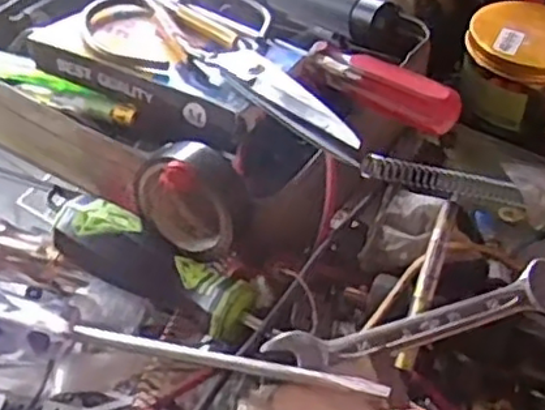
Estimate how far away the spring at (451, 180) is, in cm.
42.2
